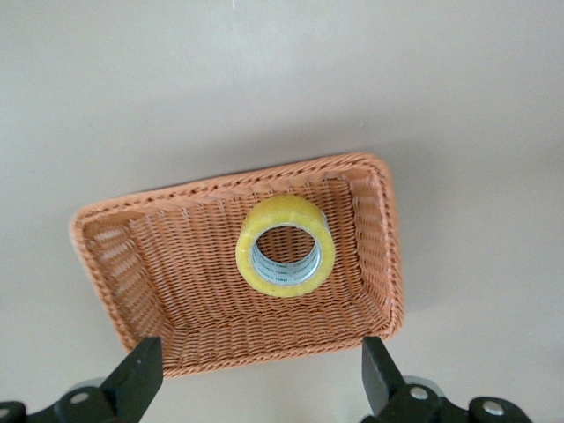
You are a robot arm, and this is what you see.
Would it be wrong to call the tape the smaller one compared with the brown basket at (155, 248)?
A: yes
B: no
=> B
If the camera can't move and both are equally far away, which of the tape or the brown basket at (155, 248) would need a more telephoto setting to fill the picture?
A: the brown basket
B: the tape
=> B
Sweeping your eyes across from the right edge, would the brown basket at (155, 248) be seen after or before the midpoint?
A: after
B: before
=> A
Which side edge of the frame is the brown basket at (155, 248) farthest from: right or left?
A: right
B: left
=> A
